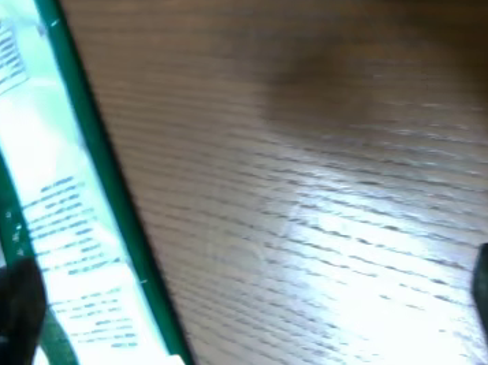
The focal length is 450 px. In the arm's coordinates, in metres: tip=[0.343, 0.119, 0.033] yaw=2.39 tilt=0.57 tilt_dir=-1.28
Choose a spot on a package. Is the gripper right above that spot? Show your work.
Package: pixel (4, 137)
Where the gripper would land: (321, 224)
Gap right in the picture ≈ -0.135 m
Gap up in the picture ≈ 0.017 m
Picture right, in the arm's axes = (cos(yaw), sin(yaw)) = (cos(2.39), sin(2.39)) = (-0.731, 0.683)
Picture up, in the arm's axes = (-sin(yaw), cos(yaw)) = (-0.683, -0.731)
Move = gap right * picture right + gap up * picture up = -0.135 * (-0.731, 0.683) + 0.017 * (-0.683, -0.731) = (0.087, -0.105) m
New position = tip + move = (0.343, 0.119) + (0.087, -0.105) = (0.430, 0.014) m
Length of the move = sqrt(0.087^2 + (-0.105)^2) = 0.136 m
Lined up (within 0.02 m)? 0.136 >= 0.02, so no
